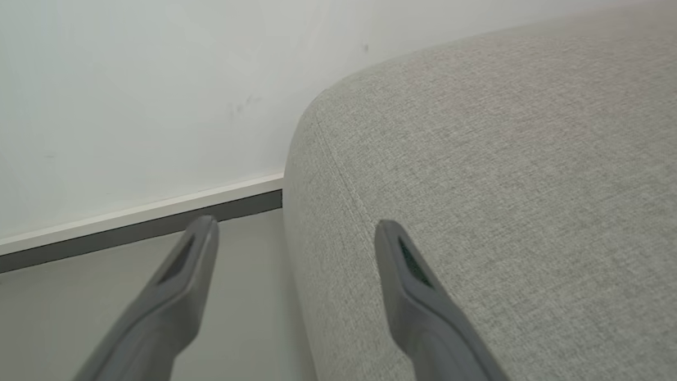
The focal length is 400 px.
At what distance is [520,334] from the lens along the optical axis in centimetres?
15.0

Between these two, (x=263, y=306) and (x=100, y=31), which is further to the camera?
(x=263, y=306)

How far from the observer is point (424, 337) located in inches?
3.05

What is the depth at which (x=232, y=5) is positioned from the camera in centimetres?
49.1

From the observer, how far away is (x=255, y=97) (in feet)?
1.873

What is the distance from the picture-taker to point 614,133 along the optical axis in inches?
8.04

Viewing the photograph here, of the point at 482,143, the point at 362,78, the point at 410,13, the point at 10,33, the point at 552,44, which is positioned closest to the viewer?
the point at 482,143

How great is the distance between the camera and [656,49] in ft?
0.833

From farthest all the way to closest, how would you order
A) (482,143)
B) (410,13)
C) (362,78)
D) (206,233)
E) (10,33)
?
(410,13) > (10,33) > (362,78) > (482,143) > (206,233)

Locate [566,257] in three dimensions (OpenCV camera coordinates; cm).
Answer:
(8.9, 2.7, 16.4)

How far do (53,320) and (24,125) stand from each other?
285 millimetres

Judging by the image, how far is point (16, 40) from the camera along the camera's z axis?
0.444 metres

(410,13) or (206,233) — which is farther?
(410,13)

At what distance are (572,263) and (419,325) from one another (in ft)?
0.361

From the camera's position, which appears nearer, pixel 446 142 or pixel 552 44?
pixel 446 142

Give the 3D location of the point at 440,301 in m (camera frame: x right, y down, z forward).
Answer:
(0.021, 0.022, 0.082)

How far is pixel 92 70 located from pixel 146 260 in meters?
0.304

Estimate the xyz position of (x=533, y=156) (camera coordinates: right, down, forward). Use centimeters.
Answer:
(9.5, -1.6, 20.6)

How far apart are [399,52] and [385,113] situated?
35.6 cm

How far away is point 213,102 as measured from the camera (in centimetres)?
56.0

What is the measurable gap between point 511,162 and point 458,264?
2.49 inches

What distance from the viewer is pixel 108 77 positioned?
50.0 cm

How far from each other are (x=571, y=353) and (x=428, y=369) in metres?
0.094
